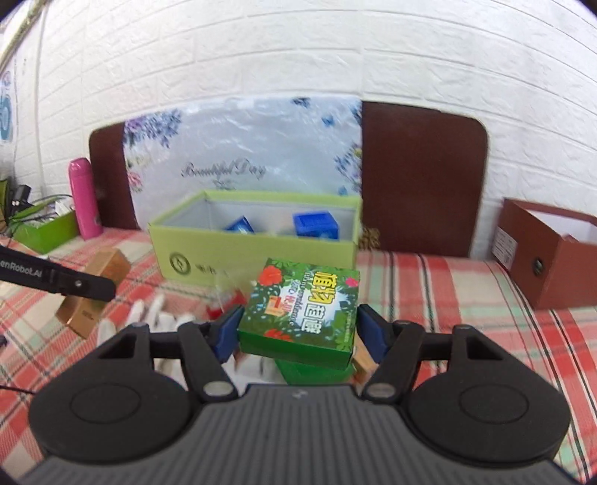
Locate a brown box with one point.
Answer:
(552, 254)

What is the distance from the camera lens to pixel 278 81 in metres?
0.407

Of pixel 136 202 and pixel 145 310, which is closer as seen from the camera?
pixel 145 310

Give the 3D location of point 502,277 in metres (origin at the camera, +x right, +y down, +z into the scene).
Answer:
(0.316, 0.056, 0.345)

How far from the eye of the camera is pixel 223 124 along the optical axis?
1.419 ft

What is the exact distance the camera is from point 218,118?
16.91 inches

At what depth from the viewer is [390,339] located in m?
0.090

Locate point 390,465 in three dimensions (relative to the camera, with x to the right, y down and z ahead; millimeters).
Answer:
(16, 38, 34)

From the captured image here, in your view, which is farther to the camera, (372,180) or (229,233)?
(372,180)

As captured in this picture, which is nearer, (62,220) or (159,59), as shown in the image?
(159,59)

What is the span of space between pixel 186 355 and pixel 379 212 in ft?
1.341

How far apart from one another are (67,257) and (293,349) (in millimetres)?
577

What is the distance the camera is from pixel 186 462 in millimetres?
33

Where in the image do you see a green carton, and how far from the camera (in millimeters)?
(304, 310), 122 millimeters

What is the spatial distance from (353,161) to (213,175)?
24.6 cm

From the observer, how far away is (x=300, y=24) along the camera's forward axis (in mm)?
356

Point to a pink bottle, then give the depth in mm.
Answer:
(85,198), 509 mm

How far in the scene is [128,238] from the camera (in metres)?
0.516

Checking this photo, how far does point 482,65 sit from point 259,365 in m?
0.528

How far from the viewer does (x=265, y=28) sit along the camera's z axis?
14.53 inches

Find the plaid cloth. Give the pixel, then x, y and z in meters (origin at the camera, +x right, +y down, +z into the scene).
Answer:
[466, 299], at (0.223, 0.077, 0.314)
